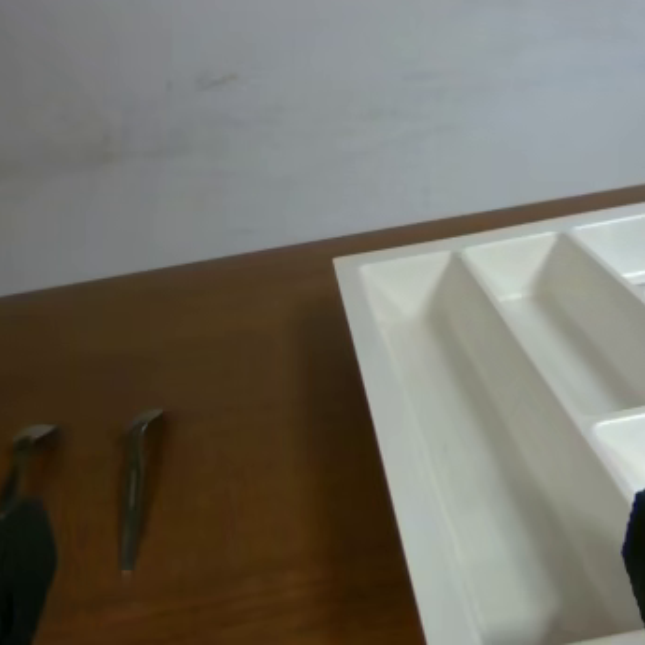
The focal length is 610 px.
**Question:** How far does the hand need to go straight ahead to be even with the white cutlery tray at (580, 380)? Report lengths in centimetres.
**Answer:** Roughly 24.6 centimetres

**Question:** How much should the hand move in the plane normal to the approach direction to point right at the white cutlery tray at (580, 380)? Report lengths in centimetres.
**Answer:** Right: 14.5 centimetres, down: 13.1 centimetres

